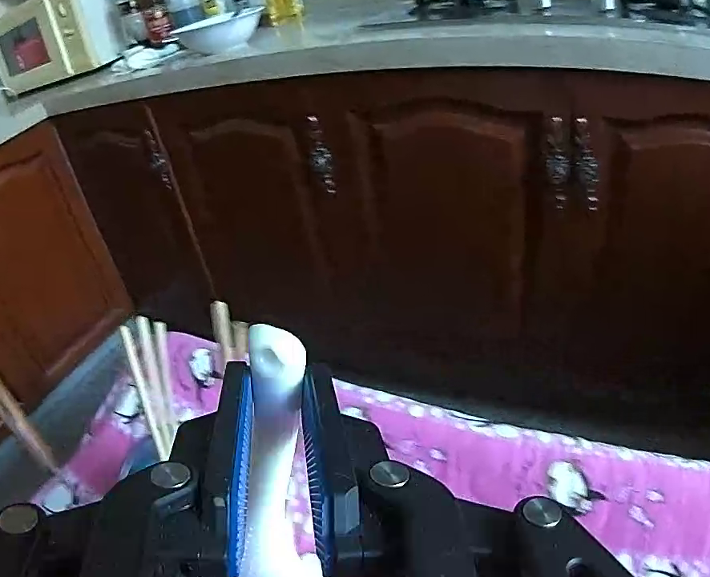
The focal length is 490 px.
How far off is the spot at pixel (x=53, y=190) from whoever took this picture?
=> ~1109 mm
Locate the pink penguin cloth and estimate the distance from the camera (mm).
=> (x=623, y=495), 331 mm
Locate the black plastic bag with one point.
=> This photo doesn't show any black plastic bag.
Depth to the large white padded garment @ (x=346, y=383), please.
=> I don't see any large white padded garment in this image.
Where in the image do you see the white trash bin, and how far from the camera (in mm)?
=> This photo doesn't show any white trash bin.
